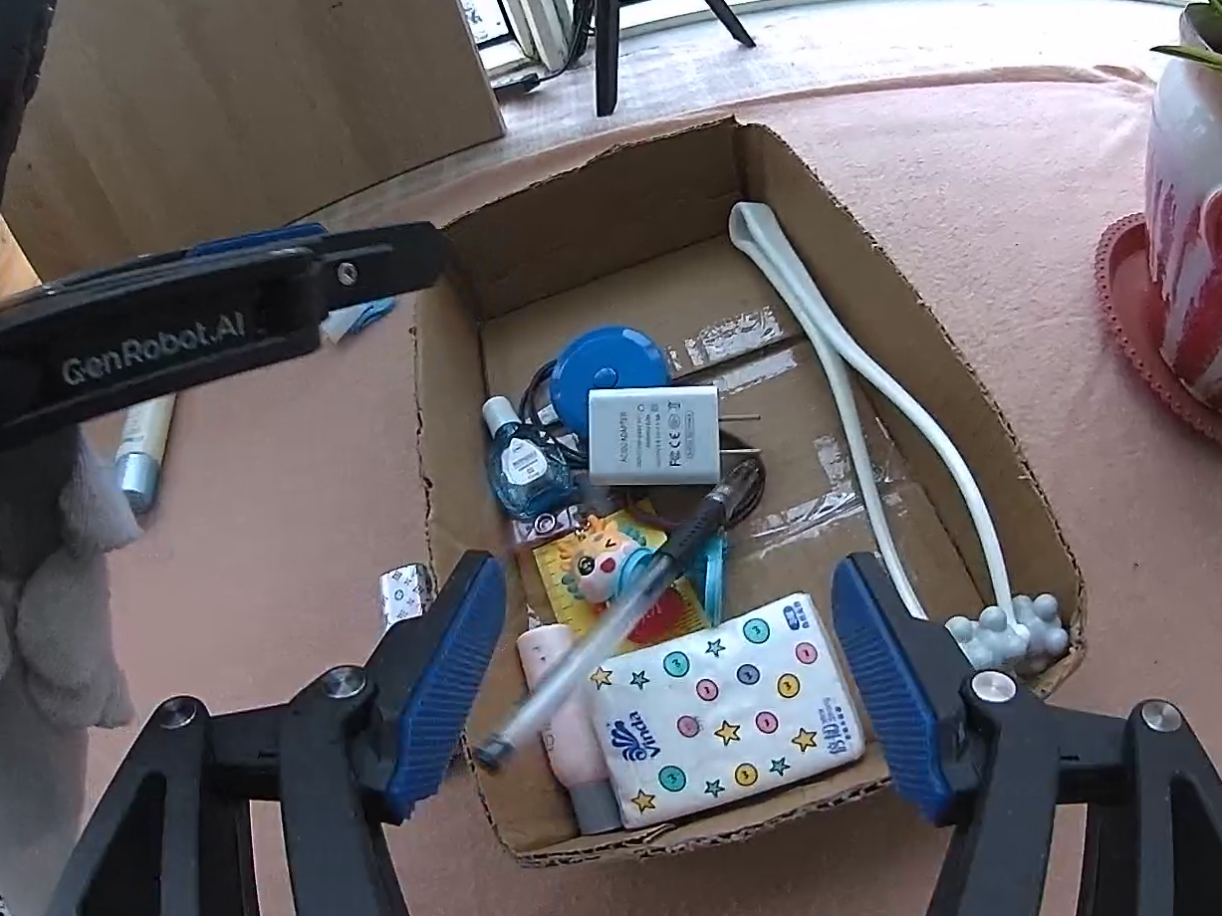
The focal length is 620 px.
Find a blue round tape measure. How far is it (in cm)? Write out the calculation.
Location: (611, 355)
Edge pixels: (552, 404), (652, 341)
Size in pixels = sqrt((652 - 552)**2 + (404 - 341)**2) = 118 px
True size ~ 4.6 cm
Depth = focal length * true size / size in pixels = 620 * 4.6 / 118 = 24.2 cm
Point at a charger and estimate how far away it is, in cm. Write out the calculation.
Location: (654, 432)
Edge pixels: (587, 436), (719, 434)
Size in pixels = sqrt((719 - 587)**2 + (436 - 434)**2) = 132 px
True size ~ 4.4 cm
Depth = focal length * true size / size in pixels = 620 * 4.4 / 132 = 20.7 cm
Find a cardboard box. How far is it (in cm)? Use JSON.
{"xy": [621, 239], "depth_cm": 27.9}
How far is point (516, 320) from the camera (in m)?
0.29
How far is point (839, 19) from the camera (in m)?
0.43
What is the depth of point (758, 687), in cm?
15.7
